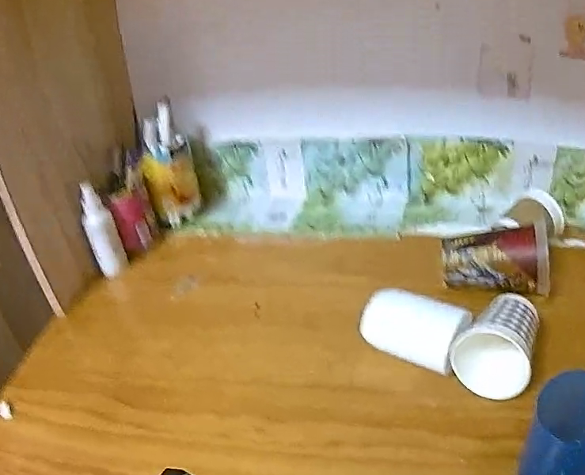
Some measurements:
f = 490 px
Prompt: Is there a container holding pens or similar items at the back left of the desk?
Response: Yes, there is.

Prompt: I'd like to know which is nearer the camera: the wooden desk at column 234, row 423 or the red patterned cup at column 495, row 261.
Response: wooden desk

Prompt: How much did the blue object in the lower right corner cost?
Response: Can't tell from the photo.

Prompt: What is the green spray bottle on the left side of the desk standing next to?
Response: The bottle on the left is white, not green, and it stands next to a reddish-pink container.

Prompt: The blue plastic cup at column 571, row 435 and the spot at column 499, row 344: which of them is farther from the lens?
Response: spot at column 499, row 344

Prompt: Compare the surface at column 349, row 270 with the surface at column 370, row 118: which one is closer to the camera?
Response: surface at column 349, row 270

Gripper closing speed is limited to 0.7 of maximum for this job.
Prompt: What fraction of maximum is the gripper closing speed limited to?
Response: 0.7 of maximum

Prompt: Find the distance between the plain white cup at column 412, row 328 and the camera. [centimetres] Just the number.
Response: 40.6

